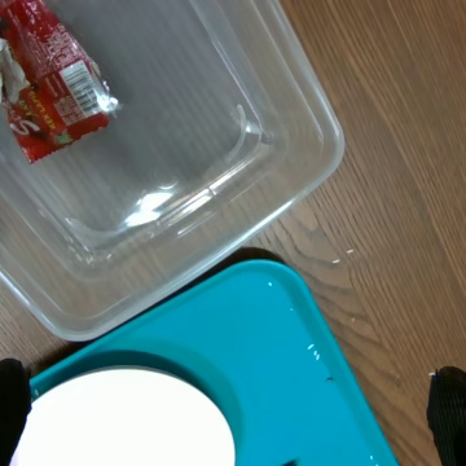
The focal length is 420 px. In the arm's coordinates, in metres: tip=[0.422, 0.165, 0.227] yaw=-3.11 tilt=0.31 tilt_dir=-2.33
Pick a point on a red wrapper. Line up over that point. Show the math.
Red wrapper: at (61, 110)
Where the gripper would land: (161, 206)
Offset right in the image ≈ -0.062 m
Offset up in the image ≈ 0.067 m
Image right, in the arm's axes = (cos(yaw), sin(yaw)) = (cos(-3.11), sin(-3.11)) = (-1.000, -0.032)
Image up, in the arm's axes = (-sin(yaw), cos(yaw)) = (0.032, -1.000)
Move = offset right × image right + offset up × image up = -0.062 × (-1.000, -0.032) + 0.067 × (0.032, -1.000) = (0.064, -0.065) m
New position = tip + move = (0.422, 0.165) + (0.064, -0.065) = (0.486, 0.100) m
Length of the move = √(0.064² + (-0.065)²) = 0.091 m
Lined up to begin with (within 0.02 m)? 0.091 ≥ 0.02, so no
